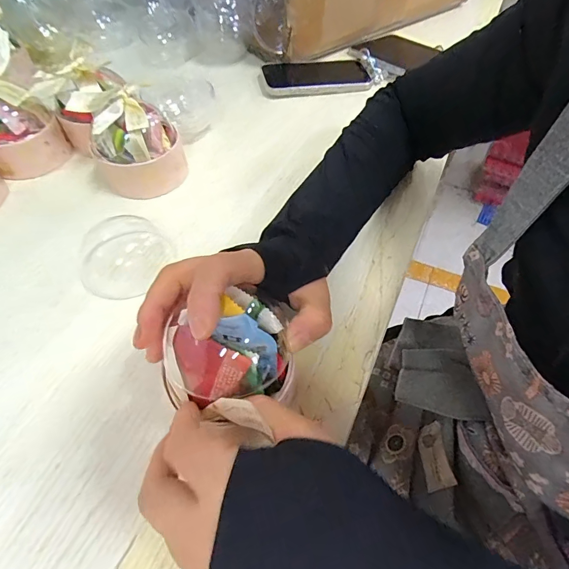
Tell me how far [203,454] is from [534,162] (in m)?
0.237

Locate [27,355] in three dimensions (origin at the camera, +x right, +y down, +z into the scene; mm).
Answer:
(-189, 52, 295)

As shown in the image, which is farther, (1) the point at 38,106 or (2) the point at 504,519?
(1) the point at 38,106

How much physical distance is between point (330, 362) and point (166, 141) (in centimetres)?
27.8

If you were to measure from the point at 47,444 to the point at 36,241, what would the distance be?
0.189 meters

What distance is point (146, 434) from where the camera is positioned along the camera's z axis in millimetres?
260

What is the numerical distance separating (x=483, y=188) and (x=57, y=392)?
1483 millimetres

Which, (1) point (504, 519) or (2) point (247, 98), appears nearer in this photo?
(1) point (504, 519)

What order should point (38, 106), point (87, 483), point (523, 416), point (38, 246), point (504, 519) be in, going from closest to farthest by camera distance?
point (523, 416)
point (87, 483)
point (504, 519)
point (38, 246)
point (38, 106)

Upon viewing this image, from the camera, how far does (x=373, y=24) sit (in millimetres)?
588

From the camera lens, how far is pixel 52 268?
0.344 meters

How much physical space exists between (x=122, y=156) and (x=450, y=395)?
1.215 feet

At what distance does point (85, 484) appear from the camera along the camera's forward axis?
245 mm

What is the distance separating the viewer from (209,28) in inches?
22.19

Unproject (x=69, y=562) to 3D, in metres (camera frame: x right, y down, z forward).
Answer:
(-0.120, 0.156, 0.222)

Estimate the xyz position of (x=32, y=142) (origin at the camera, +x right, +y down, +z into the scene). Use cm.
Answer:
(-25.0, -14.2, 39.7)

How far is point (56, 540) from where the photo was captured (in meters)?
0.228

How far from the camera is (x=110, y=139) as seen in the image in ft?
1.201

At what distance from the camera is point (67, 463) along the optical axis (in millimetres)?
253

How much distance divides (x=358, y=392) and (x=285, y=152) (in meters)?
0.291

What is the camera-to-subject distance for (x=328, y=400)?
0.268 m

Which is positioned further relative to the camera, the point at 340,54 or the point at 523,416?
the point at 340,54

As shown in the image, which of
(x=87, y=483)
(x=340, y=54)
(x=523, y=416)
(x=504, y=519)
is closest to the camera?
(x=523, y=416)
